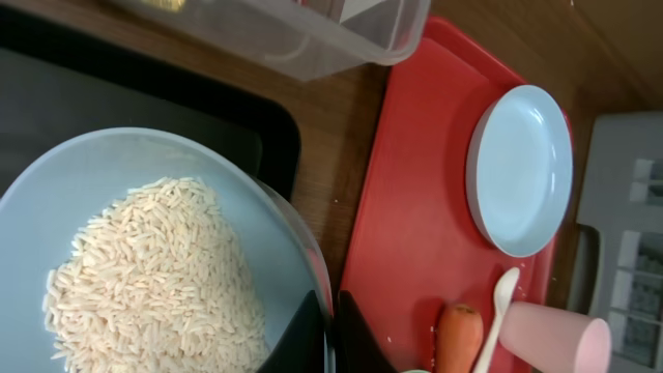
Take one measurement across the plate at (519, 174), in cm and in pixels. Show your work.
Real span ~ 18.1 cm
Edges: (519, 86), (519, 256)
Span in the image = 256 - 86 = 170 px
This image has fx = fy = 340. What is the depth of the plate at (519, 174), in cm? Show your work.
Distance = focal length * real span / span in the image = 340 * 18.1 / 170 = 36.2 cm
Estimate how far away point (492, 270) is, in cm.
36.6
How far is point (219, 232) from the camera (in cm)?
13.0
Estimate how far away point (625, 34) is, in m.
0.475
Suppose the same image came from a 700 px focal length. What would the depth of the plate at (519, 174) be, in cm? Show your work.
Distance = focal length * real span / span in the image = 700 * 18.1 / 170 = 74.5 cm
